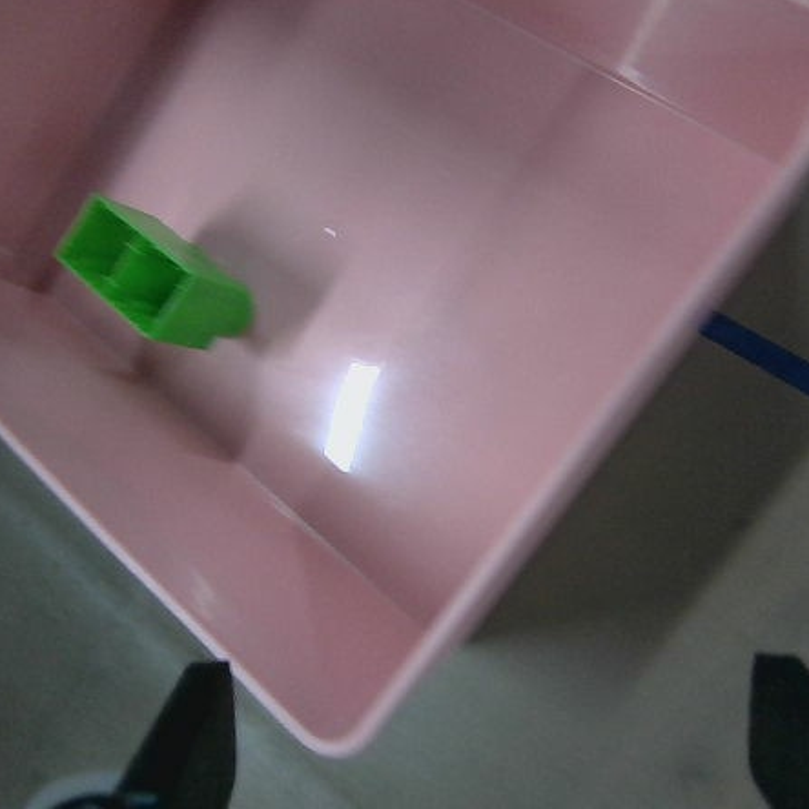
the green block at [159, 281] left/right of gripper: left
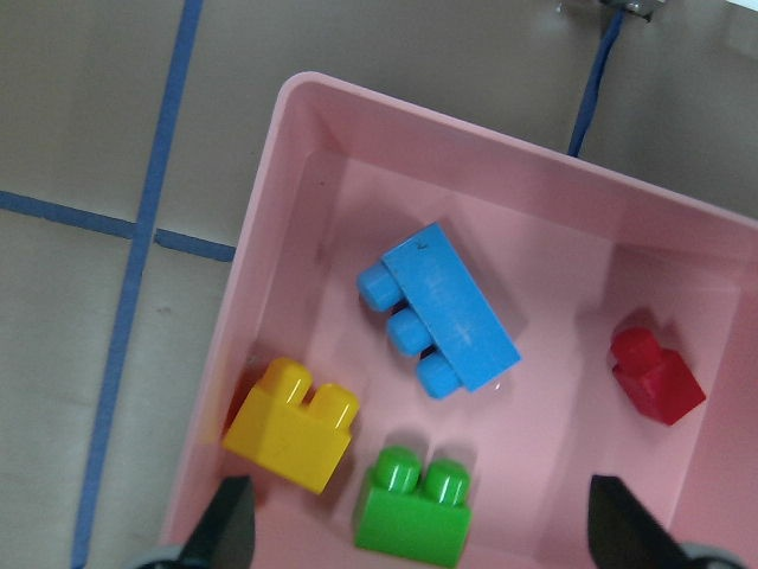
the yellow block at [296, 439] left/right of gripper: left
